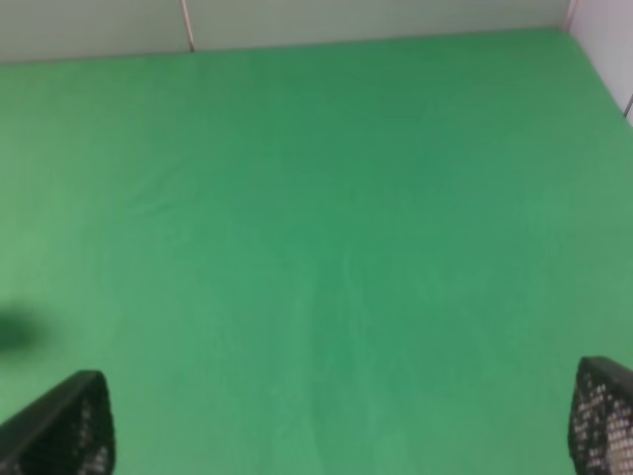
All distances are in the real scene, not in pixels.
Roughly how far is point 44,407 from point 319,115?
1.651ft

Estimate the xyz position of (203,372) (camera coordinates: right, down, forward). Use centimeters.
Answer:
(-7.7, 8.9, 40.3)

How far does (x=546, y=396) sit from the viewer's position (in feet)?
1.282

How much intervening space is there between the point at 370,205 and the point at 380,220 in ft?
0.059

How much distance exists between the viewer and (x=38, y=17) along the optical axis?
1.892ft

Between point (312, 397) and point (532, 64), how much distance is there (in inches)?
16.44

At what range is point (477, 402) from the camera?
1.274ft

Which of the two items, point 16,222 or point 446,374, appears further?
point 16,222

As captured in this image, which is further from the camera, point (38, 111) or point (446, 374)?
point (38, 111)

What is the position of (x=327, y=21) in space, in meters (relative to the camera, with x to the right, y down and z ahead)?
(0.009, -0.218, 0.608)

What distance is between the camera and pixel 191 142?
550mm

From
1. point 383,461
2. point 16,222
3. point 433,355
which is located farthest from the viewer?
point 16,222

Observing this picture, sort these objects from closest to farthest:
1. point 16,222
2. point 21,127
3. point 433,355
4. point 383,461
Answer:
point 383,461
point 433,355
point 16,222
point 21,127

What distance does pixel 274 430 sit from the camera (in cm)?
37.7

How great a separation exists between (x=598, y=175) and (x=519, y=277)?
0.451 feet

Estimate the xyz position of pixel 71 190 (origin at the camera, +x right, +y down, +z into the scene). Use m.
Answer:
(-0.209, -0.041, 0.513)

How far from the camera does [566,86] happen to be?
1.935ft

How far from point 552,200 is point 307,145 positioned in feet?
0.704

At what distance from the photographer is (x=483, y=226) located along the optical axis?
1.588 feet

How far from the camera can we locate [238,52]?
0.628 metres

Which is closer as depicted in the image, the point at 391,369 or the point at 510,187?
the point at 391,369

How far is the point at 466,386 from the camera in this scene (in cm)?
39.5

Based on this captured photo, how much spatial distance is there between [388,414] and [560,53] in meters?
0.433
